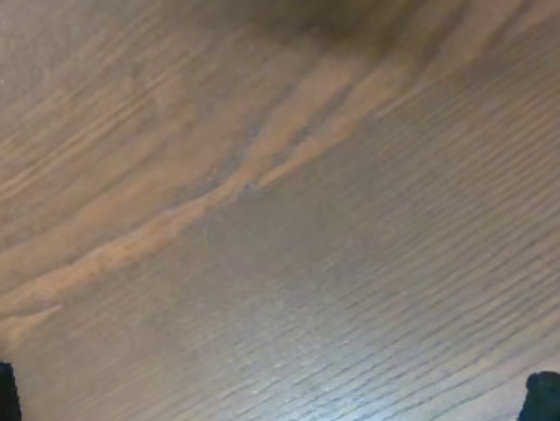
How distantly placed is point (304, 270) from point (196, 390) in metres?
0.09

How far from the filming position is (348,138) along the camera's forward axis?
29.3 cm

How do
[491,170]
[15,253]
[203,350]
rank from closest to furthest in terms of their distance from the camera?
[491,170] → [203,350] → [15,253]

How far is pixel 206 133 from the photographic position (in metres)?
0.31

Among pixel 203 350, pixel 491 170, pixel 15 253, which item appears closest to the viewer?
pixel 491 170

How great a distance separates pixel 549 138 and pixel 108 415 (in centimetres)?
28.7

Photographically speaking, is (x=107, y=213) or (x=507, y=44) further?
(x=107, y=213)

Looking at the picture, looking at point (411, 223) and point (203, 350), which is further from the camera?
point (203, 350)

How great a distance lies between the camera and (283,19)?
304 mm

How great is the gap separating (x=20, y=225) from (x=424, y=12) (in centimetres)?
27.0

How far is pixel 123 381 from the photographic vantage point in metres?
0.32

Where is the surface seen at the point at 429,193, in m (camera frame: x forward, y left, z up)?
(0.284, -0.078, 0.009)

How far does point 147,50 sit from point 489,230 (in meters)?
0.22

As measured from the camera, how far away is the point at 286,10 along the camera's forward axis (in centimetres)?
30.3

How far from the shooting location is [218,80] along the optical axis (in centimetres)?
31.0

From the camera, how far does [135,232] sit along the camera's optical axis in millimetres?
317

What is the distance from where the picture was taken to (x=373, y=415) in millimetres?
285

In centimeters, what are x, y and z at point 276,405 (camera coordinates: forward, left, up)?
(29.6, 0.2, -10.7)

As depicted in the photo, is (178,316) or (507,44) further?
(178,316)

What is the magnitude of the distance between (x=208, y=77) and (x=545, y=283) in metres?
0.21

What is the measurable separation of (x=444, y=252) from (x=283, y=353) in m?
0.10

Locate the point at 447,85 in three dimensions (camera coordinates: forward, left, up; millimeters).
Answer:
(284, -88, 65)

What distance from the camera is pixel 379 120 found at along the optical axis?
0.29 meters
